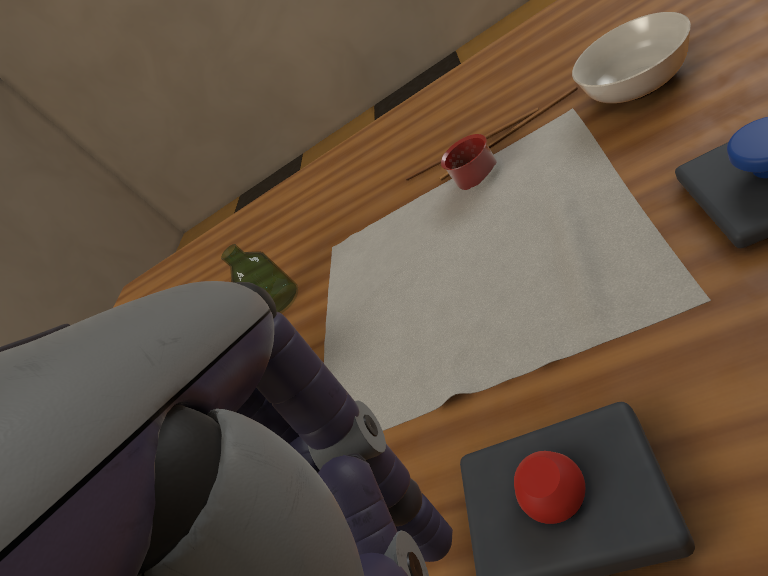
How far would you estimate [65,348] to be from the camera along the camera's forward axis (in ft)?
0.241

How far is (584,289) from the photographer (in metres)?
0.517

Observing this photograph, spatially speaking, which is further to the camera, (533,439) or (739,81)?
(739,81)

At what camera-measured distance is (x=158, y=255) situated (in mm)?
3642

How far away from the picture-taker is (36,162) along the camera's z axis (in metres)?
3.107

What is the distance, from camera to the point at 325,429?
0.143 m

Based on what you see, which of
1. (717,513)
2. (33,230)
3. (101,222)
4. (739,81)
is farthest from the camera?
(101,222)

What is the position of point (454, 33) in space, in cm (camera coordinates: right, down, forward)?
(42.0, -151.6, 304.5)

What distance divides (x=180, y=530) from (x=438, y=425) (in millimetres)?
474

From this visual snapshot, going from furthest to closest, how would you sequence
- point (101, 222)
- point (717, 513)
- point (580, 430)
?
point (101, 222) → point (580, 430) → point (717, 513)

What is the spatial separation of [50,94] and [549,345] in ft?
12.350

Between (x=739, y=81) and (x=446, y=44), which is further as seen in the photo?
(x=446, y=44)

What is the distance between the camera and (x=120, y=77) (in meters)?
3.166

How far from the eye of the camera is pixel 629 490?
0.354 m

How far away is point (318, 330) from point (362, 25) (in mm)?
2759

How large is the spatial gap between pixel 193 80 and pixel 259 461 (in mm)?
3576

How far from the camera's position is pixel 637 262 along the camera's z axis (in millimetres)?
509

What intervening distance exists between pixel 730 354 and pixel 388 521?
1.272 ft

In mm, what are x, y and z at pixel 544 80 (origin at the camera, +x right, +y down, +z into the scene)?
(261, -337, 830)

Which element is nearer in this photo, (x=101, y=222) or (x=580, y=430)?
(x=580, y=430)

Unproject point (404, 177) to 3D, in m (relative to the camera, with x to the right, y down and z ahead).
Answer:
(0.036, -0.194, 0.899)

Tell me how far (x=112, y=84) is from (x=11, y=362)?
375.8 centimetres

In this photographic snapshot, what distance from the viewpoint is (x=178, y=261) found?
131.8 cm
